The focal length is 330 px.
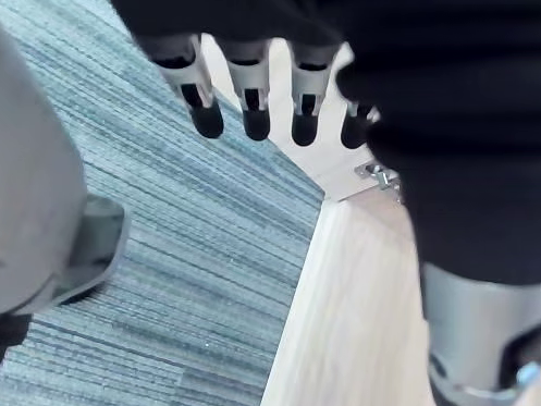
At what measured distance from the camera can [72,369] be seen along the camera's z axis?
377 millimetres

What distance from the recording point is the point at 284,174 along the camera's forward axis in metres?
0.56

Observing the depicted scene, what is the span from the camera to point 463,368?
0.196 ft

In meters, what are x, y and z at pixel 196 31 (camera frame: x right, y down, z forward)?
(-0.016, -0.038, 0.076)

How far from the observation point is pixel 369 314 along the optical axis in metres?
0.47

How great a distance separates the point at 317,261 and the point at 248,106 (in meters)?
0.39

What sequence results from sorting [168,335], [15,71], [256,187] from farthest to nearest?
[256,187] > [168,335] > [15,71]

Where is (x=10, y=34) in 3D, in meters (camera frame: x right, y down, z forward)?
(-0.313, -0.204, 0.430)

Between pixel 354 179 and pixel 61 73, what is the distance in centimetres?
39.8

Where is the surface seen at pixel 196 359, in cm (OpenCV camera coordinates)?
(-9.2, 19.7, 43.0)

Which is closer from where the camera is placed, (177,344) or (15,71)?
(15,71)

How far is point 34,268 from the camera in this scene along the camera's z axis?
0.376 feet

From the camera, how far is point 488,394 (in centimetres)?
6.1

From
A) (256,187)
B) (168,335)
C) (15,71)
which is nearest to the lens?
(15,71)

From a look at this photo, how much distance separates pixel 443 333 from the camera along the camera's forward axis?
60 mm

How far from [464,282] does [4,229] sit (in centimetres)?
11.3

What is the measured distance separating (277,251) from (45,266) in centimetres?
41.0

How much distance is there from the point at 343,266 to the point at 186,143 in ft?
0.95

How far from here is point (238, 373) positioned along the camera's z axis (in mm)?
448

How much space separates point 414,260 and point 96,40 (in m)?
0.57

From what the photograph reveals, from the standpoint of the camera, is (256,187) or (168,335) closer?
(168,335)

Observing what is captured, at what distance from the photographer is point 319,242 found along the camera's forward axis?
0.53 m
